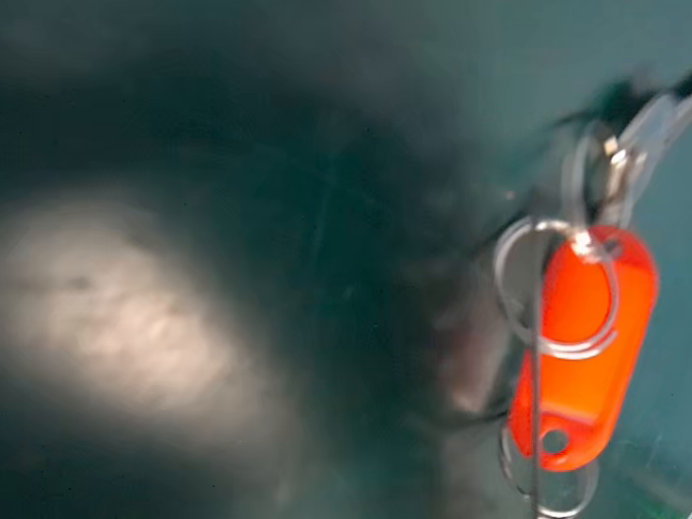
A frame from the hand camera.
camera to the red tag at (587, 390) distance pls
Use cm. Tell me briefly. From the viewpoint of this photo, the red tag at (587, 390) is 11.5 cm away.
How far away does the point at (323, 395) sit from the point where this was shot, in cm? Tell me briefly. The depth of the point at (323, 395) is 8.9 cm.
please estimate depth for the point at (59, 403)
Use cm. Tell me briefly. The camera sees the point at (59, 403) at a depth of 6.6 cm.
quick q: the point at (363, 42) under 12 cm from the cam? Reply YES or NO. YES.
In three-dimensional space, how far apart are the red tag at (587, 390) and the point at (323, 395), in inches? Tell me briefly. The straight-line distance between the red tag at (587, 390) and the point at (323, 395) is 2.2 in.
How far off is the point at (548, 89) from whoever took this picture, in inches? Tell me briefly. The distance from the camera to the point at (548, 89) is 3.8 in.
